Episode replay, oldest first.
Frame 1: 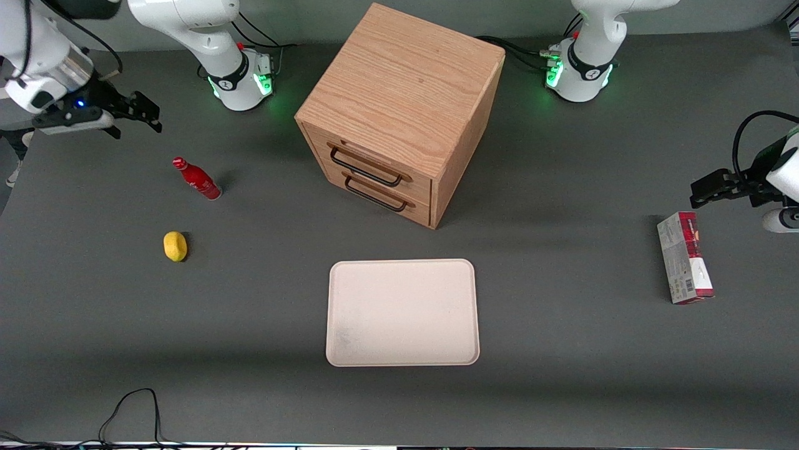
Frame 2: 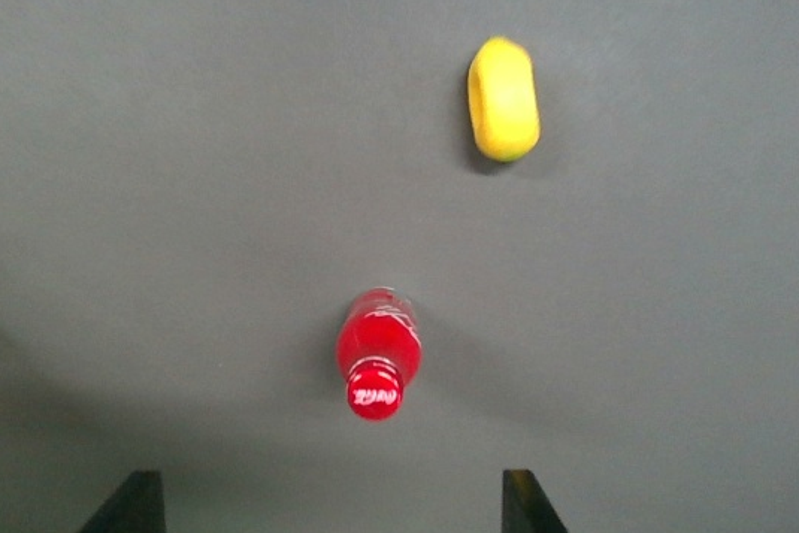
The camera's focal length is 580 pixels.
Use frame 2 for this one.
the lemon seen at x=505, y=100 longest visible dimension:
9 centimeters
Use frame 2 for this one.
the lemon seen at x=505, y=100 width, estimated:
5 centimeters
